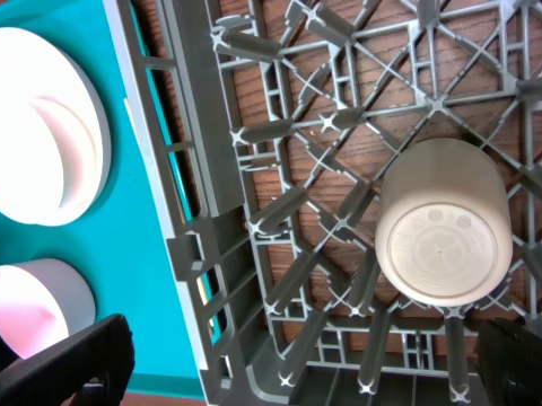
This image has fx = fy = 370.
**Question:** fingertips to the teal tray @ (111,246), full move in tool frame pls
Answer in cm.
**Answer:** Left: 20.4 cm, down: 12.9 cm and forward: 25.3 cm.

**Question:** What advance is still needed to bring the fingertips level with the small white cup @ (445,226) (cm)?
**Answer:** 6.4 cm.

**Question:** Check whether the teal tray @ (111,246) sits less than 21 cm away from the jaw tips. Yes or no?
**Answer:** No.

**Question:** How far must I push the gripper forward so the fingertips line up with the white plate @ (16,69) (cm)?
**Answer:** 26.3 cm.

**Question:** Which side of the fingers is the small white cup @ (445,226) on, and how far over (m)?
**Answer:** Right: 0.058 m.

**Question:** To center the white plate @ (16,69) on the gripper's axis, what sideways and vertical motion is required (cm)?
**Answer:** Left: 25.5 cm and up: 4.5 cm.

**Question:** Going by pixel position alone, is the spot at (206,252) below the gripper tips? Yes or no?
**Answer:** No.

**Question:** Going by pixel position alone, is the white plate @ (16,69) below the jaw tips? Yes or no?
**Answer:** No.

